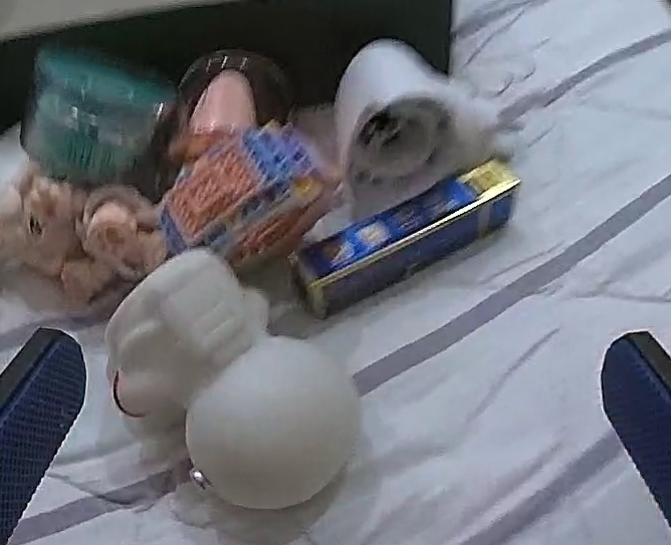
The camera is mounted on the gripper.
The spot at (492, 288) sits 192 mm from the camera.
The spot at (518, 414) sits 167 mm from the camera.
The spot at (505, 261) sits 197 mm from the camera.
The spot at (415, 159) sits 203 mm from the camera.
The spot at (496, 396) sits 171 mm from the camera.
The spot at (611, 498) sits 149 mm from the camera.
